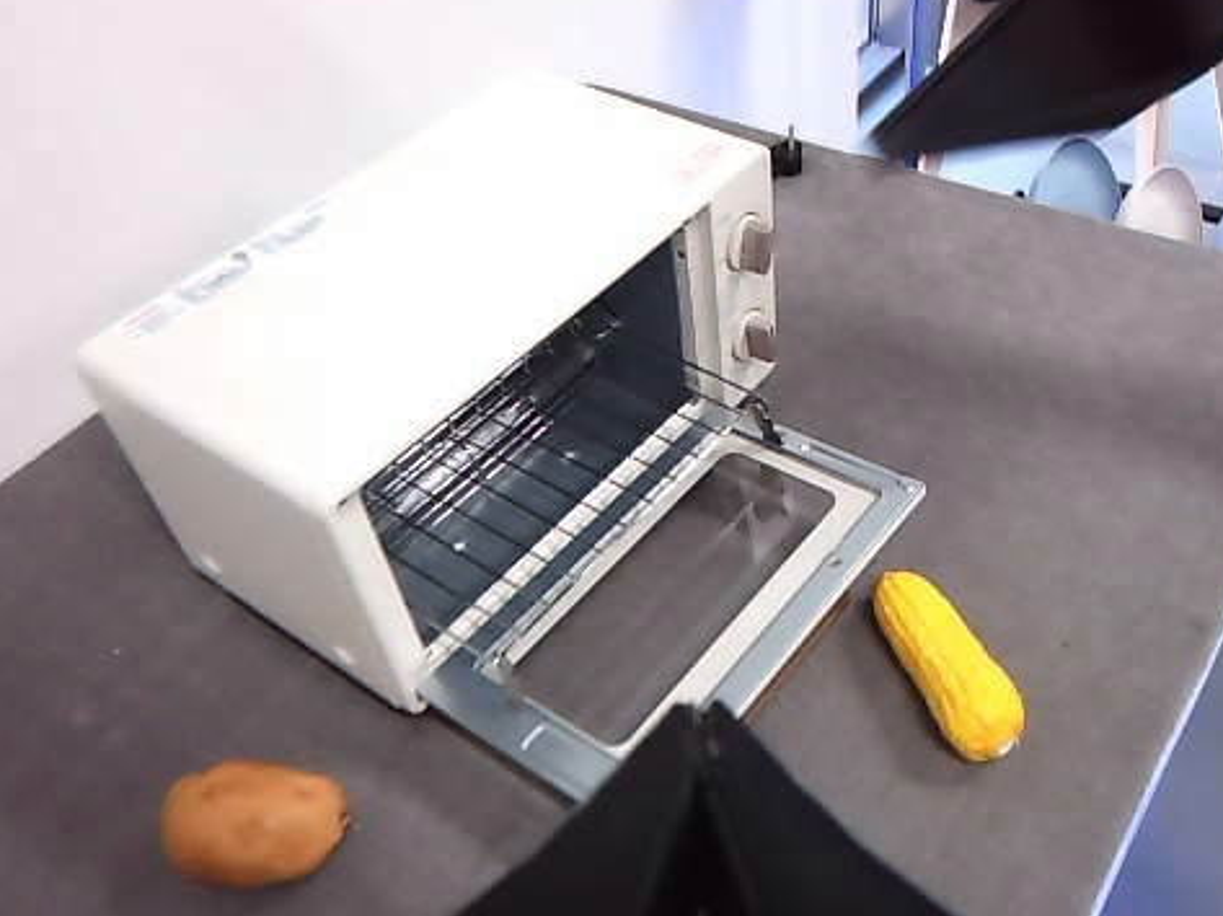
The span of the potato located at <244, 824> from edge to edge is 62 millimetres.
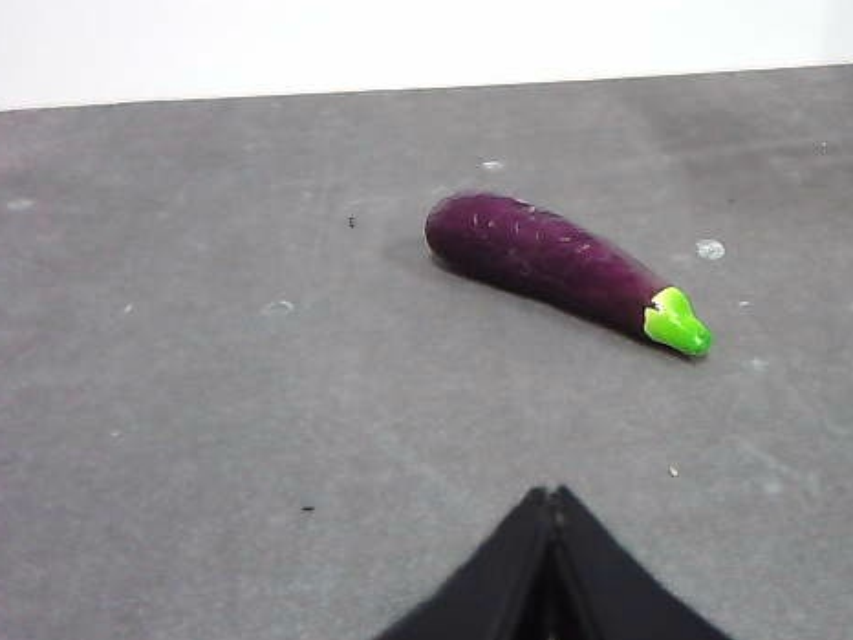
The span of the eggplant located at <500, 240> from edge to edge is 38 millimetres.
